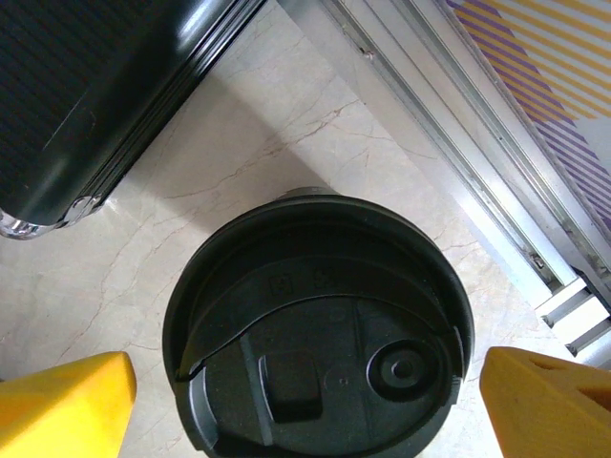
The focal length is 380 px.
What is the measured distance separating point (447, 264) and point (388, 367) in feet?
0.101

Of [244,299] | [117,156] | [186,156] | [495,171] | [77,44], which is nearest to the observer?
[244,299]

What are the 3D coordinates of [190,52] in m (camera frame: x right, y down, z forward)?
(-0.041, -0.066, 0.138)

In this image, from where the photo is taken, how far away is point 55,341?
0.750 ft

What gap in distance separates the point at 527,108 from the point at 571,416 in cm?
22.2

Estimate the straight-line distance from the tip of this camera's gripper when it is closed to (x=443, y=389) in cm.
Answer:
3.6

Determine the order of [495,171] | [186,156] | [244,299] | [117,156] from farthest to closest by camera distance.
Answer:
[495,171], [186,156], [117,156], [244,299]

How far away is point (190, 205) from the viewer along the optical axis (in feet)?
0.675

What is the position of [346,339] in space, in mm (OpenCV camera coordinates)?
(11, 27, 92)

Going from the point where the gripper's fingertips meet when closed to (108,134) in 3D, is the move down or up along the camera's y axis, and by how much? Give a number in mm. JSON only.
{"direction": "up", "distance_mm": 71}

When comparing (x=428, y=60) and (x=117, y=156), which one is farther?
(x=428, y=60)

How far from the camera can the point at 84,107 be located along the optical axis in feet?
0.424

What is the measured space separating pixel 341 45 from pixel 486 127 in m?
0.104

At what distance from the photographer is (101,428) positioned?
81mm

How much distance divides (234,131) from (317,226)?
11.9 centimetres

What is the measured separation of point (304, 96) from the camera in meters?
0.191

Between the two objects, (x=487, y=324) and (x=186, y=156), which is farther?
(x=487, y=324)

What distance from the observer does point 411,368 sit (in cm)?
9.5

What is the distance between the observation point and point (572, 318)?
0.808 ft

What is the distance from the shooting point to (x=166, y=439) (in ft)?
0.818

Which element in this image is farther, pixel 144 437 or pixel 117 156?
pixel 144 437

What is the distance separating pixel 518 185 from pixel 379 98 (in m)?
0.112

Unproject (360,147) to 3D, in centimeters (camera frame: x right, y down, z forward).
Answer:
(3.1, -4.4, 19.8)

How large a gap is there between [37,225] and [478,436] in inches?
11.19

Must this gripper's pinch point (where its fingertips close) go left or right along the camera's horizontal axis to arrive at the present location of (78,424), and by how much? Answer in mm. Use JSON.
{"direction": "left", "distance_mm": 45}

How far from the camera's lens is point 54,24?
12.2 cm

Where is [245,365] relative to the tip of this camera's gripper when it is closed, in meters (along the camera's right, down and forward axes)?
(-0.015, -0.001, 0.000)
